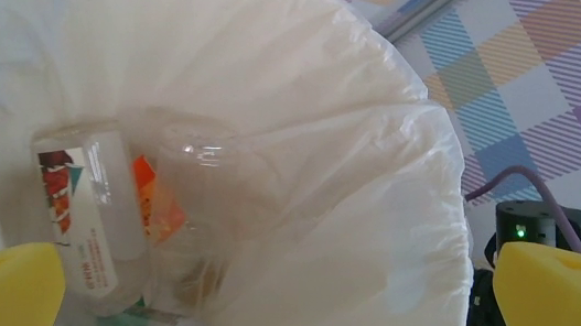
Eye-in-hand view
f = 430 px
[request] With a left-right mirroring error, which side of the gripper would the white bottle at <77, 206> show up on in the camera image, left or right?
[reply] right
[request] To move the white bottle at <77, 206> off the picture by the shortest route, should it be slid right or left?
[reply] left
